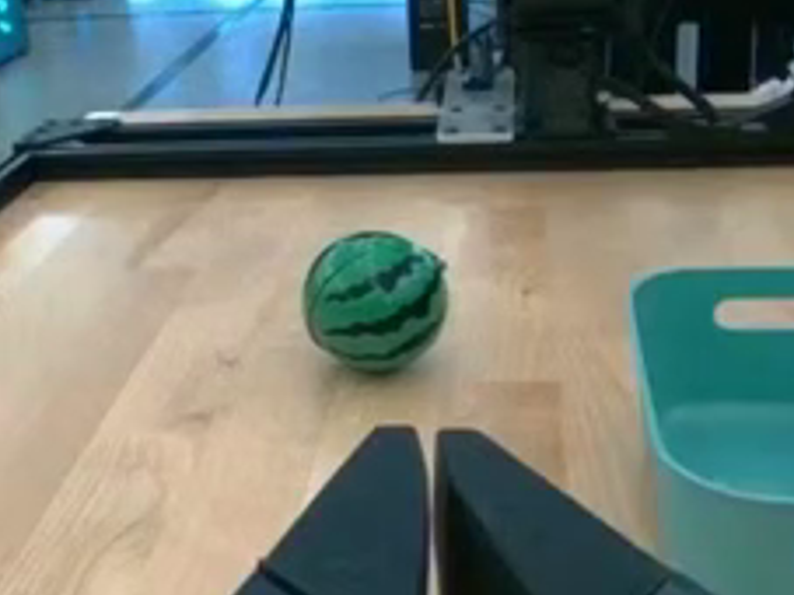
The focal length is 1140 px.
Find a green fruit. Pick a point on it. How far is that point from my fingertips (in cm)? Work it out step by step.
Where the fingertips would meet: pixel (435, 489), depth ≈ 11.0 cm
Green fruit: pixel (372, 278), depth ≈ 46.4 cm
Ahead = object depth − fingertip depth = 46.4 − 11.0 = 35.4 cm
Right of the fingertips ≈ 0.7 cm
Down from the fingertips ≈ -2.4 cm
Straight-line distance = √(ahead² + right² + down²) = √(35.4² + 0.7² + (-2.4)²) = 35.5 cm
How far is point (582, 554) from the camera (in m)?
0.078
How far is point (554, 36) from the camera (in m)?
0.707
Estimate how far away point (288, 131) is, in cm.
81.5
